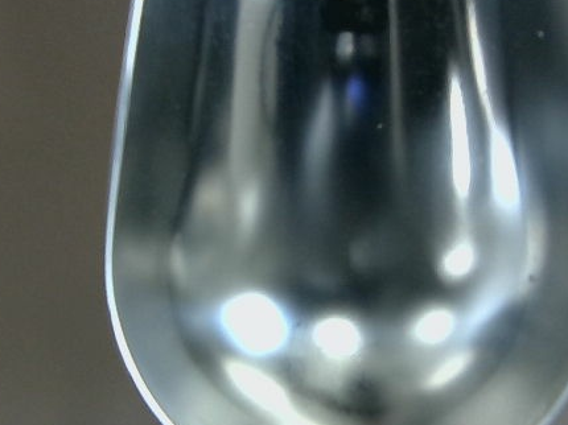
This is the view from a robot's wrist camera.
Tell me the distance from the camera to the spot at (402, 110).
a. 7 inches
b. 4 inches
Answer: a.
please estimate depth for the spot at (345, 139)
a. 3 inches
b. 5 inches
c. 10 inches
d. 7 inches
Answer: d.
Distance between the spot at (391, 409) and the spot at (345, 139) please
a. 4 inches
b. 3 inches
Answer: b.
How far does the spot at (276, 305) lie from the point of view of this shot?
a. 13 inches
b. 23 inches
c. 42 inches
d. 7 inches
Answer: d.
